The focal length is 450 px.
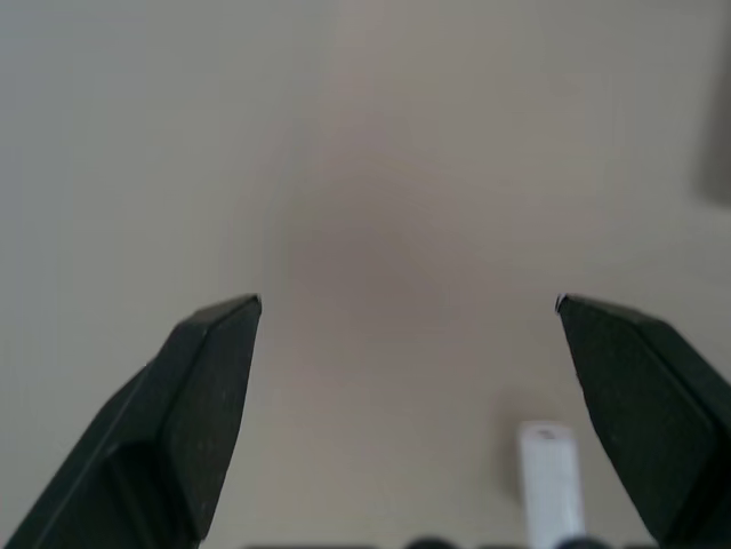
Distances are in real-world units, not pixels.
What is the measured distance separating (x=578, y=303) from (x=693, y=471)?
4.0 cm

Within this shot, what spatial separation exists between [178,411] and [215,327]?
0.017 m

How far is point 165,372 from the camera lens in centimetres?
6.6

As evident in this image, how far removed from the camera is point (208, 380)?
2.78 inches

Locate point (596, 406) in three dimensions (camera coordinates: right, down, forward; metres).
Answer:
(0.045, 0.026, 0.087)

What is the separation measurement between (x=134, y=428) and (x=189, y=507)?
0.58 inches

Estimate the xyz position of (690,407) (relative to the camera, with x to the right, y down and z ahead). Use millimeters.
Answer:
(45, 18, 61)

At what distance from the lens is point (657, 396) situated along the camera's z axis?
68mm

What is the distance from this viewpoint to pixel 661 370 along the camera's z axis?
0.067 meters

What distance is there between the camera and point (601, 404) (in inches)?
3.36

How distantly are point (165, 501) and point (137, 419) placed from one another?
13mm

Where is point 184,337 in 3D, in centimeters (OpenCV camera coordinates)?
(-2.9, 1.0, 7.2)

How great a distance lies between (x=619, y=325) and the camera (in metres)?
0.079

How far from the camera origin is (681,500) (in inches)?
2.50

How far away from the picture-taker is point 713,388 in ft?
0.205

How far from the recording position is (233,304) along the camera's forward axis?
92 millimetres
